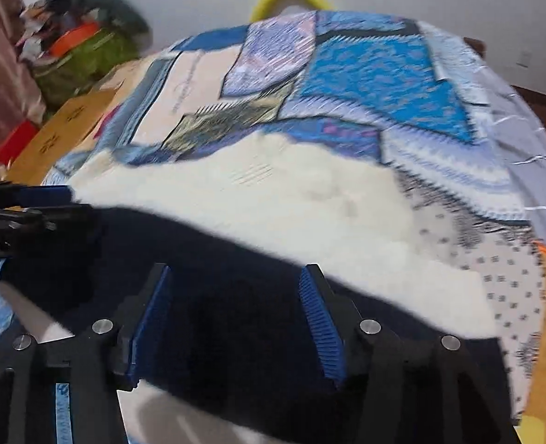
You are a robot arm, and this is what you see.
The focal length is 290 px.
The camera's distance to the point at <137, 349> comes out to 6.7 cm.
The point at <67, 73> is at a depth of 112.3 cm.
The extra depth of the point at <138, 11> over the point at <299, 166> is 96.2 cm.
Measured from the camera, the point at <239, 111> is 43.0 cm away.
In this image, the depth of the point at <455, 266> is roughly 22.0 cm.
